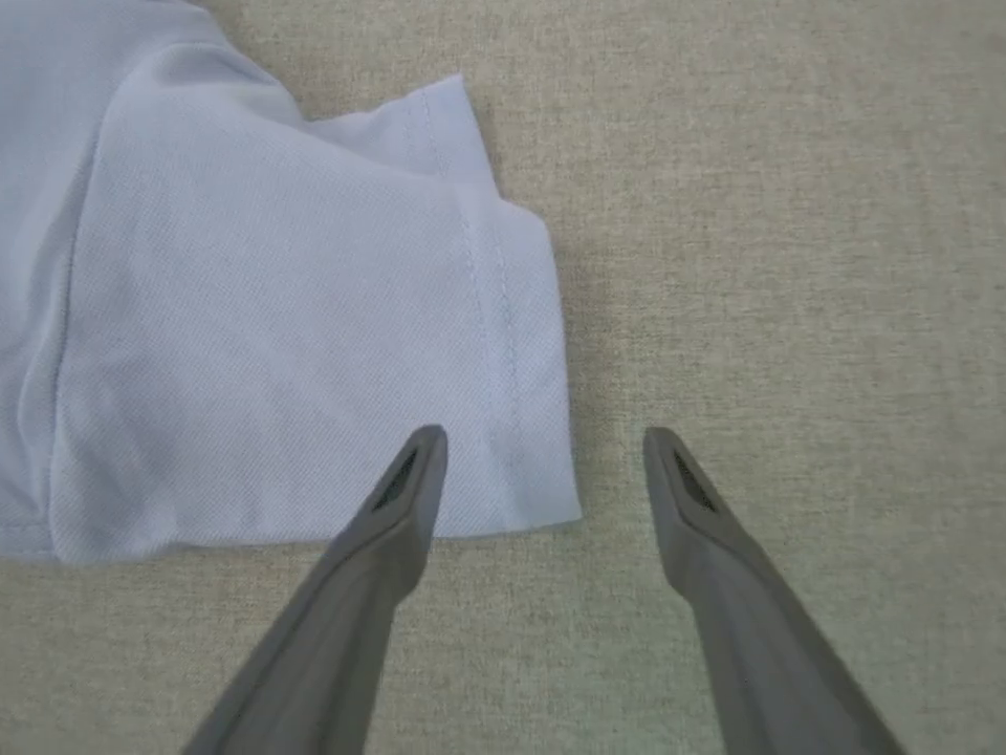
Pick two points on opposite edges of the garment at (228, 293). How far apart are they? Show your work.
Actual size: about 13.5 cm
Edges: (228, 43), (228, 543)
Apparent size = 543 - 43 = 500 px
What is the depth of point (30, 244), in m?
0.122
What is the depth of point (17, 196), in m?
0.125
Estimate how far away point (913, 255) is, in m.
0.137
